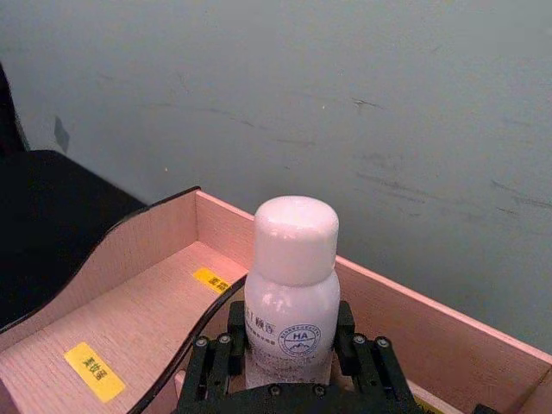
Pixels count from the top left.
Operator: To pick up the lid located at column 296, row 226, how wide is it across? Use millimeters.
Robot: 31
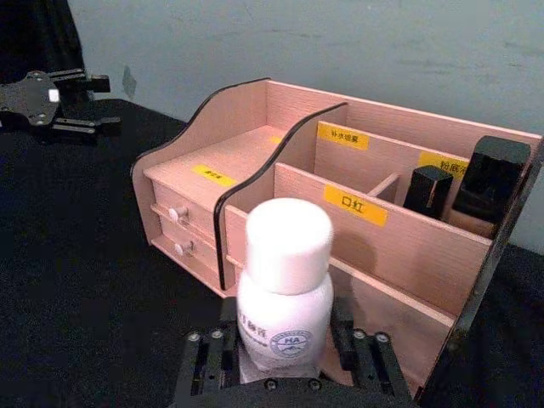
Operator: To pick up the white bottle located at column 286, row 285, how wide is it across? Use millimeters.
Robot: 39
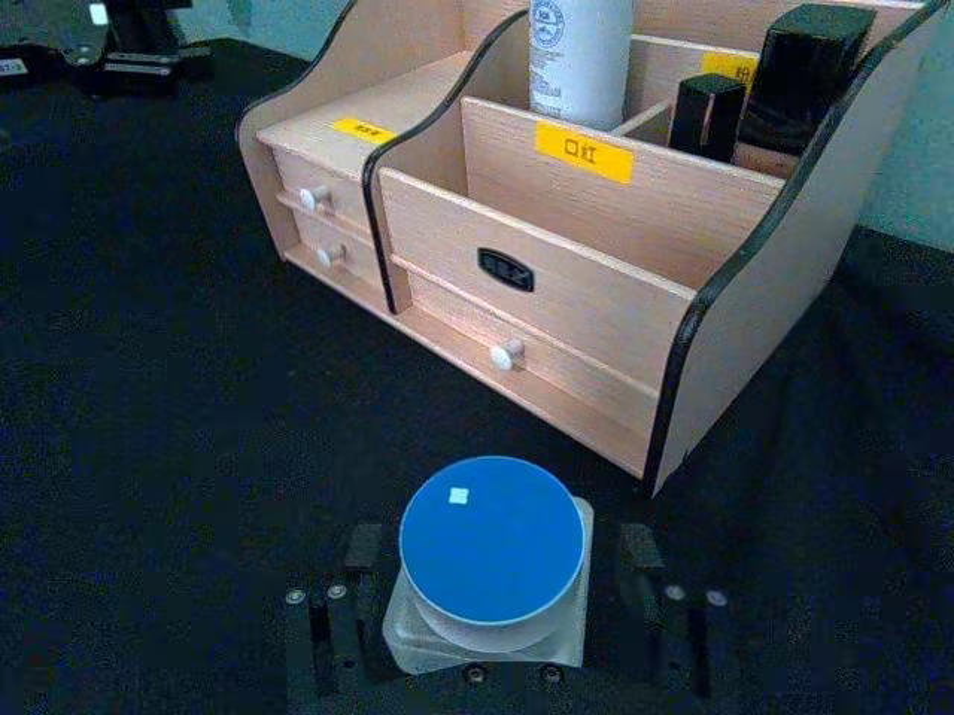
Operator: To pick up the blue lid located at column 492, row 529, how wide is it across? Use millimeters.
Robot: 51
